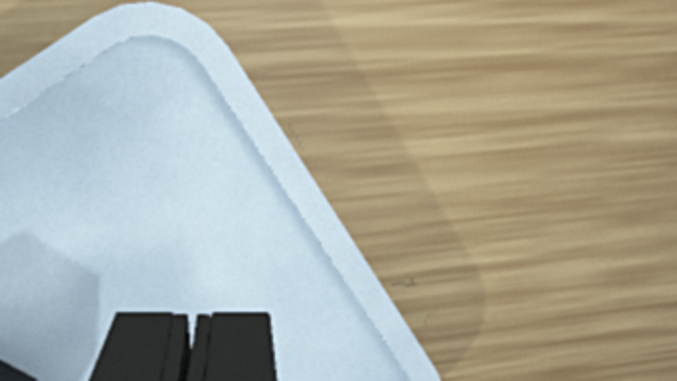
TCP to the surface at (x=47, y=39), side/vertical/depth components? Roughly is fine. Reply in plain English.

4cm to the left, 3cm up and 6cm forward in the hand's frame.

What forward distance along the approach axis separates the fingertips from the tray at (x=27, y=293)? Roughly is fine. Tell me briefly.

Approximately 4cm.

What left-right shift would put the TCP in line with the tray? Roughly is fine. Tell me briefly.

From here, 4cm to the left.

